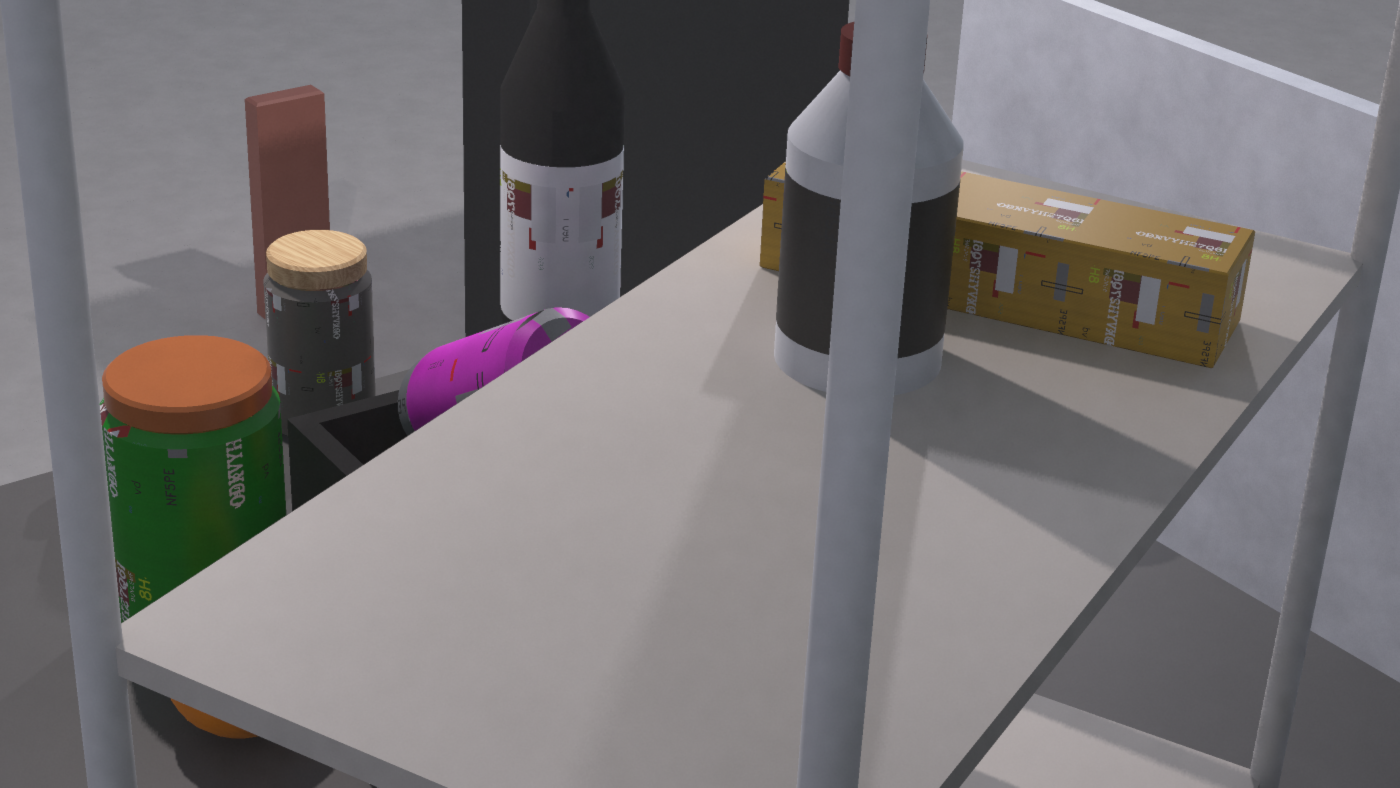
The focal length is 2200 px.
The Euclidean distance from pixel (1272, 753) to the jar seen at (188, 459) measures 53.4 cm.
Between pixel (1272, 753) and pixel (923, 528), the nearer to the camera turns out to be pixel (923, 528).
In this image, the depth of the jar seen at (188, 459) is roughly 105.3 cm.
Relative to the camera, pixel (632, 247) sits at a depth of 290.2 cm.
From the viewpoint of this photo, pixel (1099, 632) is 116.9 cm away.
